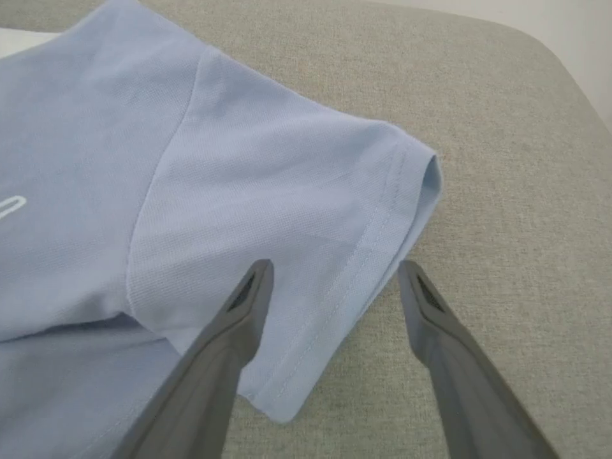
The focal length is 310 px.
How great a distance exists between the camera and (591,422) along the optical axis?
138mm

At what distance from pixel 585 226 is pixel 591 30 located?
0.497m

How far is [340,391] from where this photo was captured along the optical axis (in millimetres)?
143

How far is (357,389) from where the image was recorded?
143 millimetres

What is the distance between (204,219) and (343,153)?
0.069m

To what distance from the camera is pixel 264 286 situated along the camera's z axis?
0.314ft

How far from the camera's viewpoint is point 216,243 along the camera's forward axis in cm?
13.5

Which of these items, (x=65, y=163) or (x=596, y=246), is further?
(x=596, y=246)

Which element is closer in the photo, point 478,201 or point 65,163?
point 65,163

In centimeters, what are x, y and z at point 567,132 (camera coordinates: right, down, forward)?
(22.4, -8.3, 24.5)

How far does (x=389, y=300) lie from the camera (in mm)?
160

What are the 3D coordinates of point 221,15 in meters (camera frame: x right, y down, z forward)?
(-0.073, -0.185, 0.275)

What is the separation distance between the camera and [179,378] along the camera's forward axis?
0.067 m

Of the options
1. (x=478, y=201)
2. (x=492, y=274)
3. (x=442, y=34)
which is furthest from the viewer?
(x=442, y=34)

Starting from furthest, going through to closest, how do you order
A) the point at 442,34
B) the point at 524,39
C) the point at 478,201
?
the point at 524,39, the point at 442,34, the point at 478,201

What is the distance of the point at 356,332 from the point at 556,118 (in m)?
0.268

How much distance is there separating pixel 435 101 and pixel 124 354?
0.834ft

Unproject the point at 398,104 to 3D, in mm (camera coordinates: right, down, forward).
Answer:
(70, -94, 231)

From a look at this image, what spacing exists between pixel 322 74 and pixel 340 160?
125 millimetres

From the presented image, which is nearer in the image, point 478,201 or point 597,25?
point 478,201

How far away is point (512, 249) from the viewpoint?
0.585ft

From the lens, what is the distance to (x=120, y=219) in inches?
5.51

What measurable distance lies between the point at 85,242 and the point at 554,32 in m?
0.681
